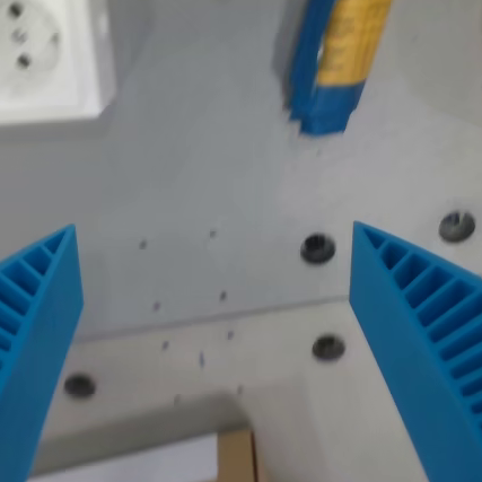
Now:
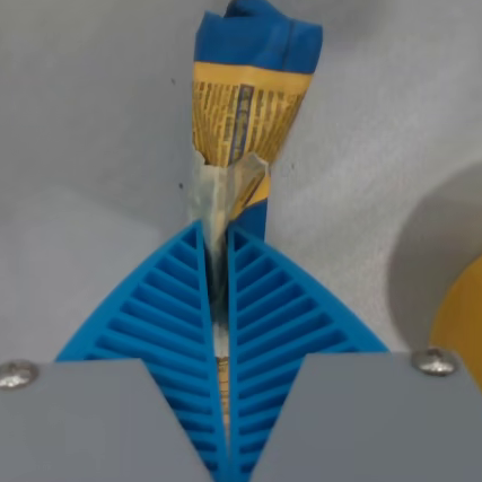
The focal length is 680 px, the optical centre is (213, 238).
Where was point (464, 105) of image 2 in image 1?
out of view
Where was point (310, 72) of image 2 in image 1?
out of view
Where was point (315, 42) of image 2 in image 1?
out of view
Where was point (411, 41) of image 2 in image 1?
out of view
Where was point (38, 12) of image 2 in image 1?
out of view
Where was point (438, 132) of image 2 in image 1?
out of view
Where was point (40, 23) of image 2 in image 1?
out of view
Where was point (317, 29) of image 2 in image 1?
out of view
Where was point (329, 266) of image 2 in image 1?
out of view
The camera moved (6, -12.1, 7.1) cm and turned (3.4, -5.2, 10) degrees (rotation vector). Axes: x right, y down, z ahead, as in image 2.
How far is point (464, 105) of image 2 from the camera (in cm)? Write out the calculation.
Match in image 1: out of view, so can't triangulate
Depth by eye ~ 20.4 cm
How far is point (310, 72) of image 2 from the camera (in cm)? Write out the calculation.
Match in image 1: out of view, so can't triangulate
Depth by eye ~ 16.1 cm
